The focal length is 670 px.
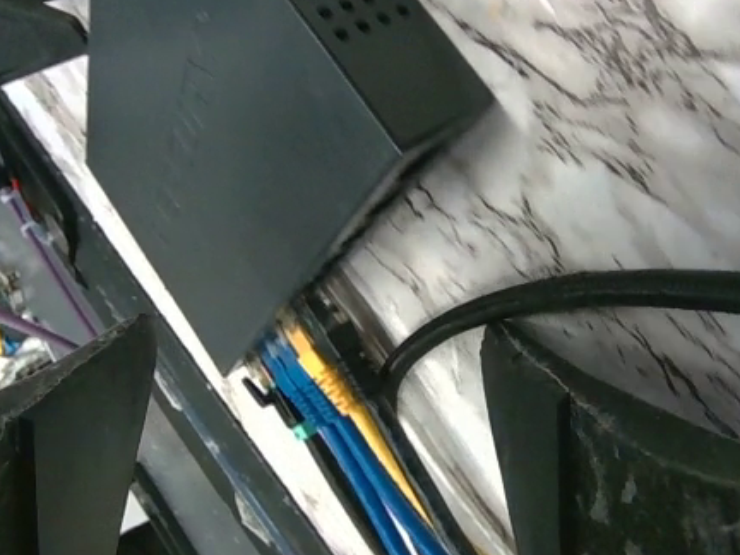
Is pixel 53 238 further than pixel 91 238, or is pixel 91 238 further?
pixel 53 238

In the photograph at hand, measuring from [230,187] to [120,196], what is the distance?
88 mm

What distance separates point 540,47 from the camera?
0.361 feet

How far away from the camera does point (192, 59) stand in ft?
0.485

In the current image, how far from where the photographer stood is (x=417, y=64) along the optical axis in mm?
118

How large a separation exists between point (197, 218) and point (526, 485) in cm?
11.6

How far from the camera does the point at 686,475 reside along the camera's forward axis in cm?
6.4

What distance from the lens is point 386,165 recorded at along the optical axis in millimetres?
114

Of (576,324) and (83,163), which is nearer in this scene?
(576,324)

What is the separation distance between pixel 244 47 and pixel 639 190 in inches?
3.07

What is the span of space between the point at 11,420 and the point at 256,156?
0.254ft

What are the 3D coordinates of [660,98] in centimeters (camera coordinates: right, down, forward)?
(4.3, -2.6, 9.9)

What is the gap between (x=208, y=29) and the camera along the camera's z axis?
0.448 ft

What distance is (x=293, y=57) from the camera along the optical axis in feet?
0.390

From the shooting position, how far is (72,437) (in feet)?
0.338

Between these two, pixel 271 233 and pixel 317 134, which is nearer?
pixel 317 134

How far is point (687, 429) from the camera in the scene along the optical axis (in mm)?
86

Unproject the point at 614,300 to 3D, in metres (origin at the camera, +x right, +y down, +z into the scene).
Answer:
(0.043, 0.004, 0.119)

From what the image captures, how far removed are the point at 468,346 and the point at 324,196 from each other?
0.188ft

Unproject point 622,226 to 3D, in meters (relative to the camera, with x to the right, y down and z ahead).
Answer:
(0.043, -0.009, 0.115)

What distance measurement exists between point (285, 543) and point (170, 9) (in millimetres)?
321

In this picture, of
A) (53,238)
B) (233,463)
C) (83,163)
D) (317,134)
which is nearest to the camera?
(317,134)

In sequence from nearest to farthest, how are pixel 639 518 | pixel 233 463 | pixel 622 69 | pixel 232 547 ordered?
pixel 639 518 < pixel 622 69 < pixel 233 463 < pixel 232 547
